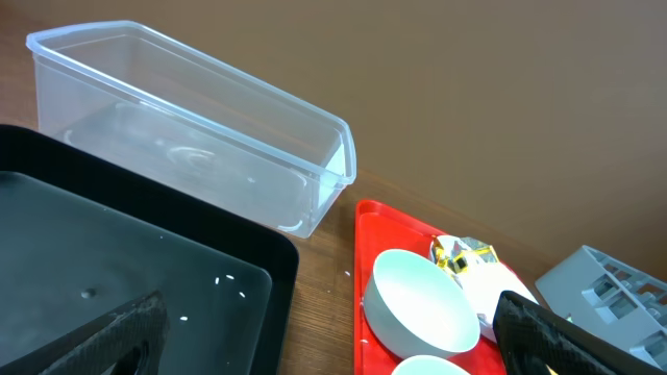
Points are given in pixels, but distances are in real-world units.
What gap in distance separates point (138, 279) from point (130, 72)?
30.2cm

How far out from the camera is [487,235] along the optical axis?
654 mm

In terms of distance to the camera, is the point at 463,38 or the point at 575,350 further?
the point at 463,38

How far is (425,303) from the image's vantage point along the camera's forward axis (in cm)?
36.0

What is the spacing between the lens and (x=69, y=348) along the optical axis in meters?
0.063

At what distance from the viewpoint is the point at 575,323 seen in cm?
49.7

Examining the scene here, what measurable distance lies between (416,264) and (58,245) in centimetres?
32.4

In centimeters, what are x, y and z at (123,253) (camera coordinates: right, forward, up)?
(-16.7, 26.6, -5.2)

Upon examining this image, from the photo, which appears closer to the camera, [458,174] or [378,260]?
[378,260]

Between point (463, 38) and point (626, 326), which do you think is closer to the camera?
point (626, 326)

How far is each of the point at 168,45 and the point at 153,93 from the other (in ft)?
0.218

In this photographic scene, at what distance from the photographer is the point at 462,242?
494 mm

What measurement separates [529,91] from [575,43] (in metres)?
0.091

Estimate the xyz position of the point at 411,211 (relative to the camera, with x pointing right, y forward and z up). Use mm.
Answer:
(132, 581, -40)

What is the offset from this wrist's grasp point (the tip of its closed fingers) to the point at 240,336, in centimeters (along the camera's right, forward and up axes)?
(-7.0, 16.1, -7.9)

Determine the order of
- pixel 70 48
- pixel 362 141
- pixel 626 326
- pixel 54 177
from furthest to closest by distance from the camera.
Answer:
pixel 362 141 > pixel 626 326 > pixel 70 48 > pixel 54 177

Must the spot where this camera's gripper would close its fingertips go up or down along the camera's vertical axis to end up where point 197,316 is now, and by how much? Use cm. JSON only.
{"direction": "down", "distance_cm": 6.2}

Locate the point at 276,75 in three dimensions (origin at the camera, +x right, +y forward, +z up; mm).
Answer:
(-96, 564, 189)

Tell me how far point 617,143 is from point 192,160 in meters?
0.710

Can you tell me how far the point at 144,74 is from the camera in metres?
0.436

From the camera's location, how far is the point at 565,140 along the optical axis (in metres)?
0.606

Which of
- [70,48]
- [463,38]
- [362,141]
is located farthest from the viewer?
[362,141]

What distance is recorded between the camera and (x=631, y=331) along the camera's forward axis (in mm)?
432

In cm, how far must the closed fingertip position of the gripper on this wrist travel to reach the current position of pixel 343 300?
25.9

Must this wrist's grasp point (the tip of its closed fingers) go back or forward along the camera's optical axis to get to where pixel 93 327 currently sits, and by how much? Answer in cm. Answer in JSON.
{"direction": "back", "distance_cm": 2.5}

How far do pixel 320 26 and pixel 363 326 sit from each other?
17.23 inches

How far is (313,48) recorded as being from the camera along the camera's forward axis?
541 millimetres
